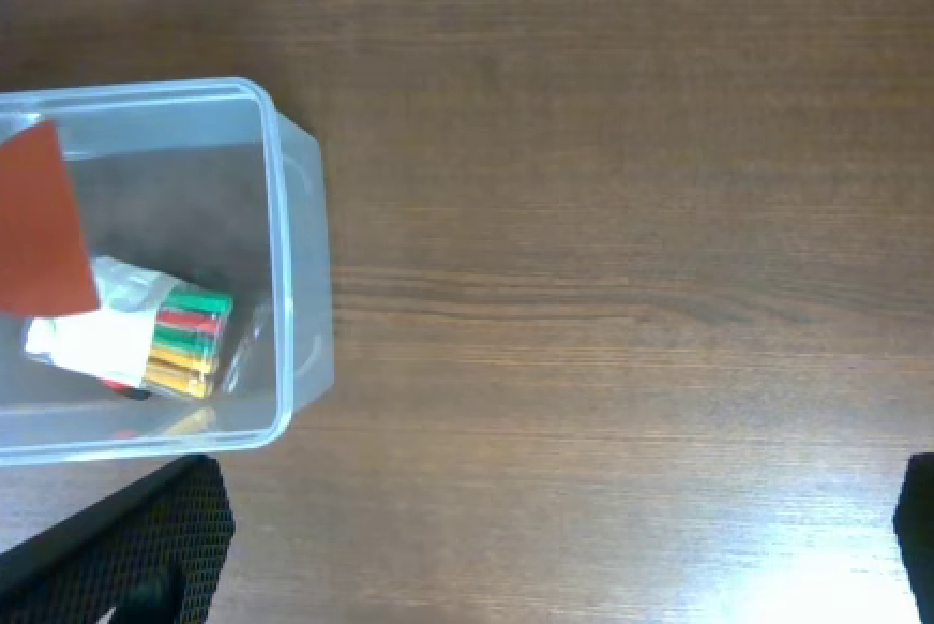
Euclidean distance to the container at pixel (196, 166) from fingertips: 0.432m.
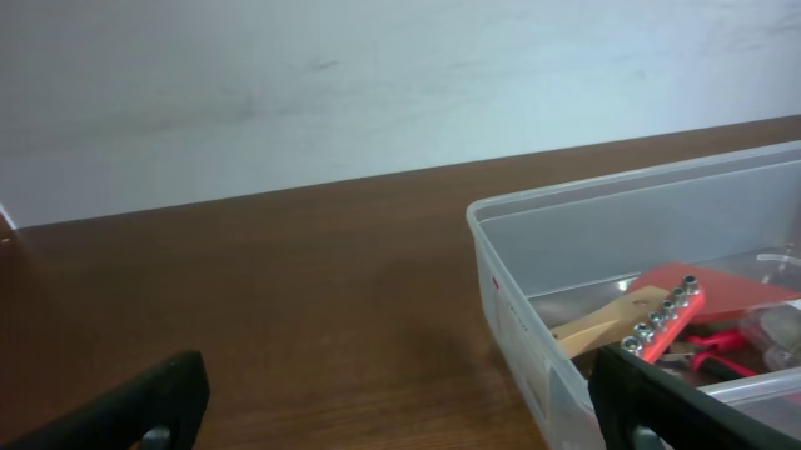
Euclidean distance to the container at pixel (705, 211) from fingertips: 0.358m.
